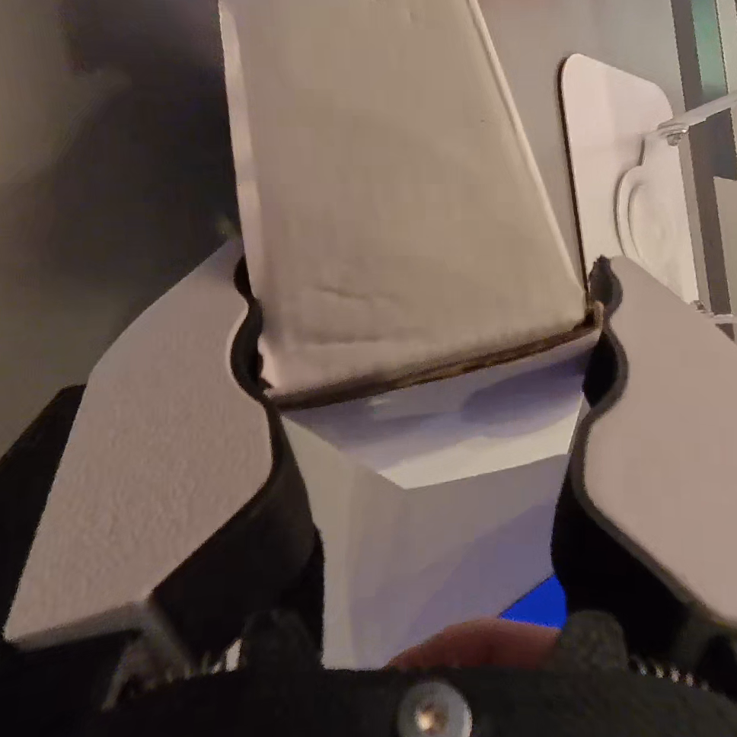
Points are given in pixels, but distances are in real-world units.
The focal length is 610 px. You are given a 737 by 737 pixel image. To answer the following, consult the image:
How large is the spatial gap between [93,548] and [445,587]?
23.2 centimetres

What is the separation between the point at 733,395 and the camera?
0.083m

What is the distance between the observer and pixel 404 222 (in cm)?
10.4

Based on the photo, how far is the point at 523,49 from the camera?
0.333 metres

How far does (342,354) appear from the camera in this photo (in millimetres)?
101

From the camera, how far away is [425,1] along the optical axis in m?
0.114

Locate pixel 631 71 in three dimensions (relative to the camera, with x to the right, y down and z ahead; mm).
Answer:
(200, -225, 418)

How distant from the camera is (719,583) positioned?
2.49 inches

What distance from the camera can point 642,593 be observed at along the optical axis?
66mm

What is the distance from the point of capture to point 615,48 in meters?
0.404

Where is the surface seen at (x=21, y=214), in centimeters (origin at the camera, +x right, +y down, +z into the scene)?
(-9.5, -4.5, 17.9)

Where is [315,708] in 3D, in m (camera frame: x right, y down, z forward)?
(-0.004, 0.027, 0.054)

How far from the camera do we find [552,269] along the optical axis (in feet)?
0.316
